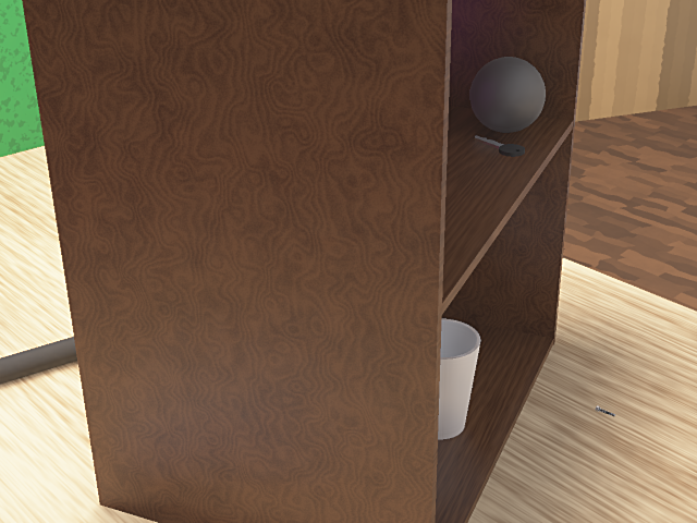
The Euclidean distance from the spot at (96, 75) to the key seen at (502, 147) measures 36.7 cm.
The camera is separated from the key seen at (502, 147) by 87.4 cm.
The depth of the ball seen at (508, 94) is 87.5 cm.
The spot at (96, 75) has a depth from the camera of 65.7 cm.
The z-distance from the camera to the spot at (494, 265) is 104.3 cm.
The spot at (19, 15) appears at a camera distance of 151.6 cm.
The distance between the camera and the spot at (171, 386) comes out to 74.8 cm.
The distance from the camera to the spot at (561, 445) is 90.4 cm.
